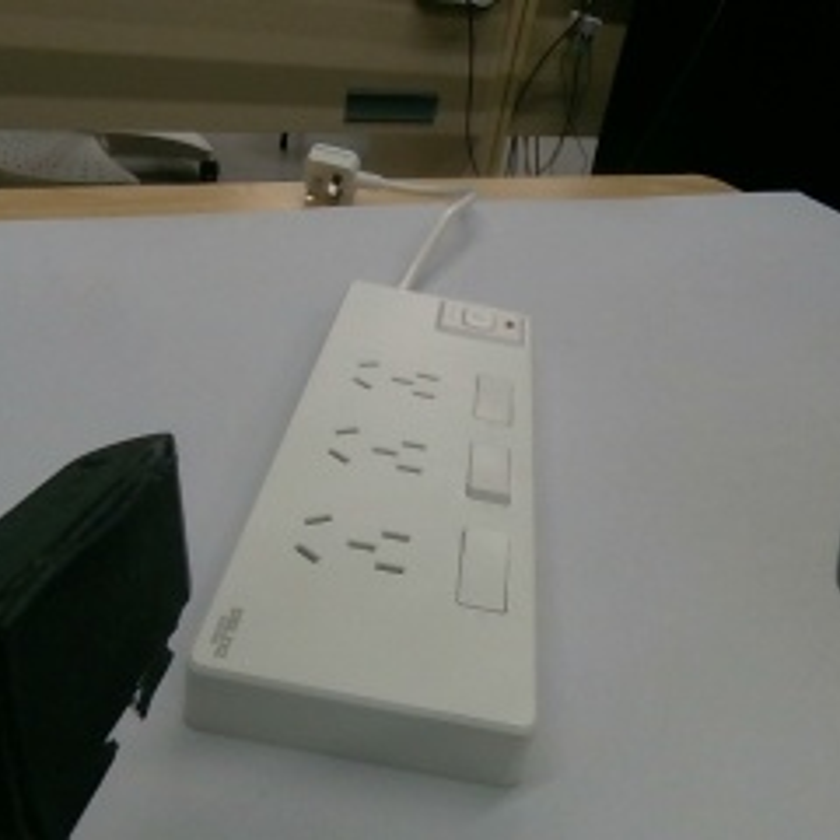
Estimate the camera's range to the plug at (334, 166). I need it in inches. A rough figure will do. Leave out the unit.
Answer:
20
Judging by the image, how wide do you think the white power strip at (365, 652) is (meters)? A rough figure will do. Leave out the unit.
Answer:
0.08
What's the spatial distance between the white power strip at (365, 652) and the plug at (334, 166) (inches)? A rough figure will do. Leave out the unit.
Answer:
16
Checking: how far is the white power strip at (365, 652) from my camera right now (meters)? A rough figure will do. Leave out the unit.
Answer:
0.19
